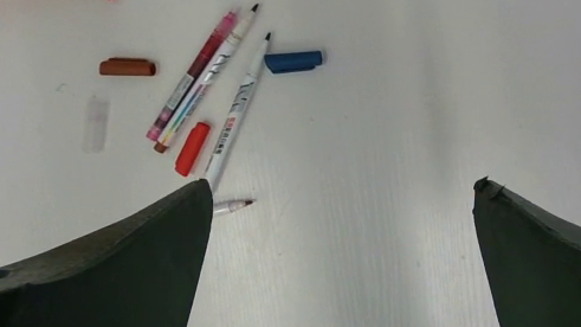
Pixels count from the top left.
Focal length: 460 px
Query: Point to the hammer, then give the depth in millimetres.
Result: Hammer not found
Query: How far must the fingertips go to be at the blue cap (millimetres)?
Result: Approximately 204mm
Query: is there a red cap here
Return a boolean.
Result: True
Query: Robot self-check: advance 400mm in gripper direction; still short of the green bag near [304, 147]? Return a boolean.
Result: Not visible
